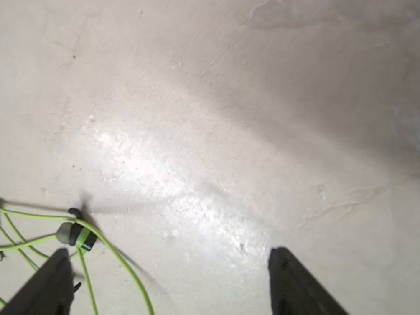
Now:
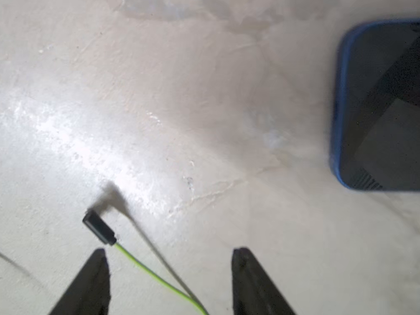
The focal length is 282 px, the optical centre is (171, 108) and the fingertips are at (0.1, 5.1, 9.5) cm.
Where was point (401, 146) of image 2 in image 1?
out of view
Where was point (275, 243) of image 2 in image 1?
out of view
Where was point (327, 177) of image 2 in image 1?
out of view
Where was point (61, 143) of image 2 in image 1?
[188, 149]
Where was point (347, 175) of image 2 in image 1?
out of view
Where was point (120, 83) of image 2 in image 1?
[246, 91]
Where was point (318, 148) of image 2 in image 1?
out of view
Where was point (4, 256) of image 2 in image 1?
[130, 259]
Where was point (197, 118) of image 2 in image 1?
[329, 122]
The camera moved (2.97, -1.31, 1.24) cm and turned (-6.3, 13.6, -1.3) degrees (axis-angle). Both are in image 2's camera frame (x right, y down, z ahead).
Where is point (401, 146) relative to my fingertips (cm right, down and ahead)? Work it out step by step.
In image 1: out of view, so can't triangulate
Estimated depth ≈ 12.8 cm
Right of the camera = (x - centre x) · depth / focal length = (401 - 171) · 12.8 / 282 = 10.4 cm
Down from the camera = (y - centre y) · depth / focal length = (146 - 108) · 12.8 / 282 = 1.7 cm
From the fingertips = (right, down, depth) - fingertips = (10.4, 1.7, 12.8) - (0.1, 5.1, 9.5) = (10.3, -3.4, 3.3) cm
Between the fingers? no
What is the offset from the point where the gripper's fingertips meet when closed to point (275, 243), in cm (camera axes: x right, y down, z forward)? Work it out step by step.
In image 1: out of view, so can't triangulate
Estimated depth ≈ 15.3 cm
Right of the camera ≈ 5.7 cm
Down from the camera ≈ 6.8 cm
From the fingertips = (right, down, depth) - fingertips = (5.7, 6.8, 15.3) - (0.1, 5.1, 9.5) = (5.6, 1.7, 5.8) cm
Between the fingers? no
